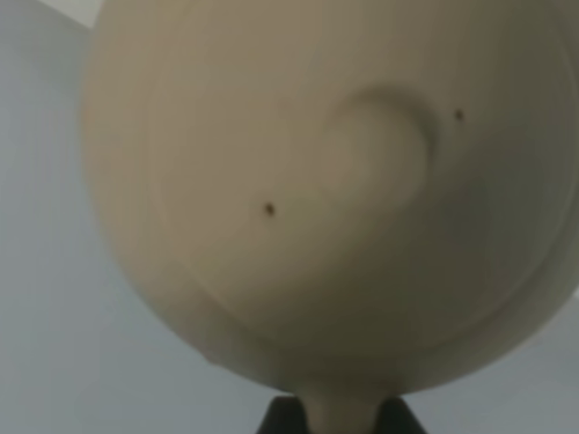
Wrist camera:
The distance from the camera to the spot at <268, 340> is 0.11 metres.
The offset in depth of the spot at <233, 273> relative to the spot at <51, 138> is -0.20 metres.
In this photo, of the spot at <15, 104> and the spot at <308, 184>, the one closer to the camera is the spot at <308, 184>.
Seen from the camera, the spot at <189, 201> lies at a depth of 0.10 metres.
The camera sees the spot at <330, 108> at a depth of 0.10 metres.
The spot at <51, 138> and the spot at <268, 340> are 0.22 metres apart.
